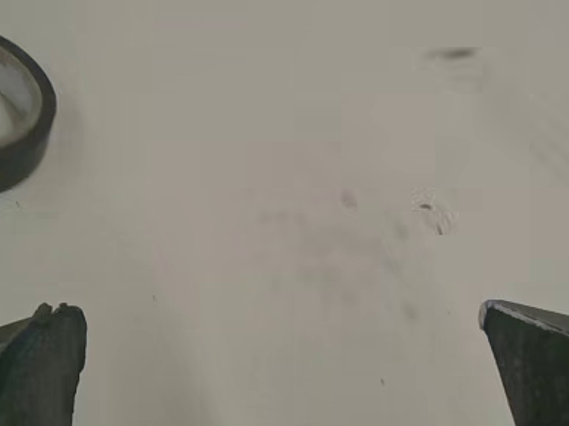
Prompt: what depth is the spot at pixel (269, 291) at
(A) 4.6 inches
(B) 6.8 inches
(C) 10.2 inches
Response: B

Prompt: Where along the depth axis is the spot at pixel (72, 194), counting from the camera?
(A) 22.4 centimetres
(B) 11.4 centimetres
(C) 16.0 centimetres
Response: C

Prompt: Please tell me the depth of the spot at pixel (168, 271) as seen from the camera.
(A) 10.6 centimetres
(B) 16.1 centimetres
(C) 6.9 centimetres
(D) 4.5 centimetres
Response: B

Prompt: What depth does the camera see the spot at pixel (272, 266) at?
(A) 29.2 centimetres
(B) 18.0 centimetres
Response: B

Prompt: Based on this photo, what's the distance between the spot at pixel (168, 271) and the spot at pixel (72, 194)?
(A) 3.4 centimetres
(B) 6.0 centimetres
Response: A

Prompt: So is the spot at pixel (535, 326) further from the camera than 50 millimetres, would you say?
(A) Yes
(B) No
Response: A

